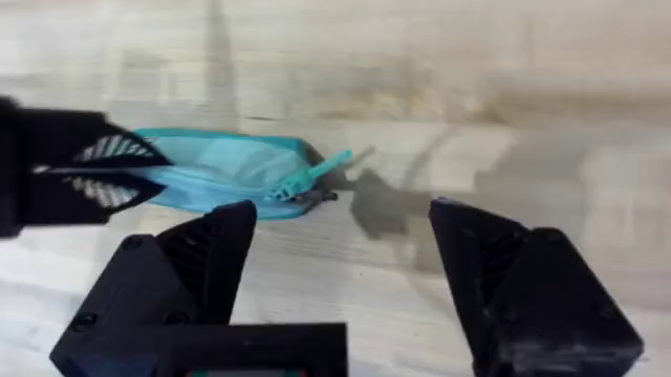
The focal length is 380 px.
[request] The point at <399, 337> is how far from the camera?
[reply] 0.359 m.
[request] How far is the point at <381, 224> from where the picture was taken?
[reply] 0.357 m.
[request] Tell me how much more distant the point at <165, 66> is than the point at <525, 176>.
[reply] 0.102 m.
[request] depth of the point at <278, 62>
[reply] 0.377 m.
[request] Length of the straight line joining the point at <525, 176> and the point at <165, 66>?
[reply] 0.380 m.
